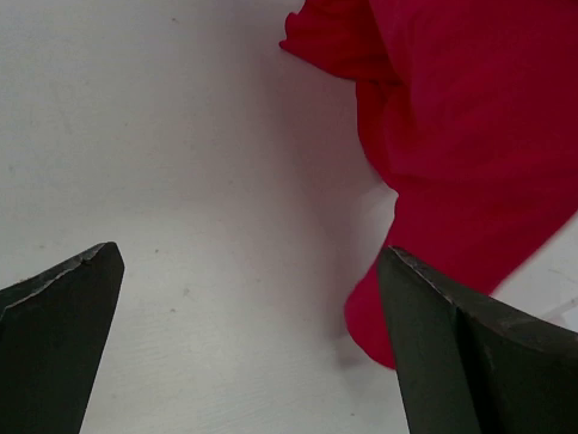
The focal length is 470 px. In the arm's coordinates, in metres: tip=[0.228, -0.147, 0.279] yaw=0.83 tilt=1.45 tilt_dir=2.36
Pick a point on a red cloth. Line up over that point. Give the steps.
Red cloth: pixel (486, 60)
Spot straight below the gripper: (158, 393)
Error right in the picture ≈ 0.134 m
Error up in the picture ≈ 0.139 m
Picture right, in the arm's axes = (cos(yaw), sin(yaw)) = (cos(0.83), sin(0.83)) = (0.675, 0.738)
Picture up, in the arm's axes = (-sin(yaw), cos(yaw)) = (-0.738, 0.675)
Move = error right × picture right + error up × picture up = 0.134 × (0.675, 0.738) + 0.139 × (-0.738, 0.675) = (-0.012, 0.193) m
Target = tip + move = (0.228, -0.147) + (-0.012, 0.193) = (0.216, 0.046) m
Length of the move = √((-0.012)² + 0.193²) = 0.193 m
Lined up already (within 0.02 m)? 0.193 ≥ 0.02, so no
